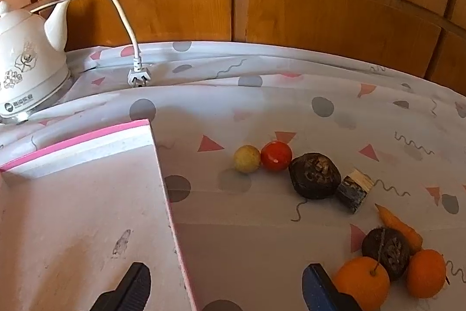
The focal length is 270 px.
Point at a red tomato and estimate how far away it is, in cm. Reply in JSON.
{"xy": [276, 156], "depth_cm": 23.5}
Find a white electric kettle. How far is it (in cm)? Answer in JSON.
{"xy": [23, 58], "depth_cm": 26.1}
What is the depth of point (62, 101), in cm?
33.8
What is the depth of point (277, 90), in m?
0.308
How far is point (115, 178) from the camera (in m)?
0.231
